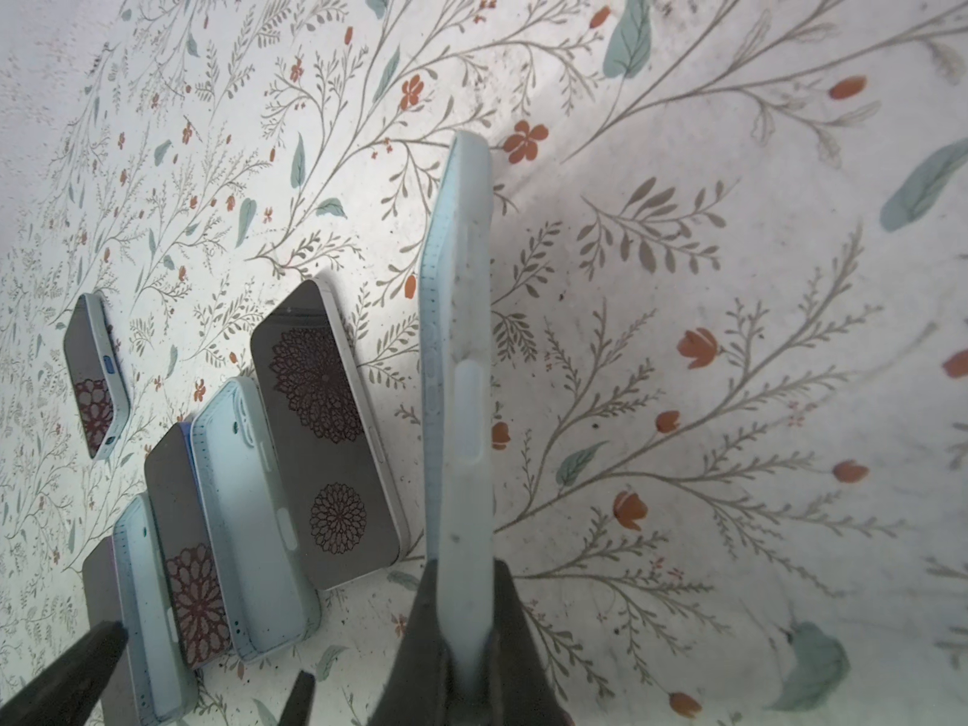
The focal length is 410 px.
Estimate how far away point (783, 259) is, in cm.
12.4
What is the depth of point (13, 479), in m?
0.532
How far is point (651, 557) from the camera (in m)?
0.138
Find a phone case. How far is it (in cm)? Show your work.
Position in the image: (269, 596)
Opposite edges: (211, 398), (282, 646)
Size in pixels = √((282 − 211)² + (646 − 398)²) = 258 px
Real size ≈ 15.1 cm
Depth = focal length × real size / size in pixels = 410 × 15.1 / 258 = 24.0 cm
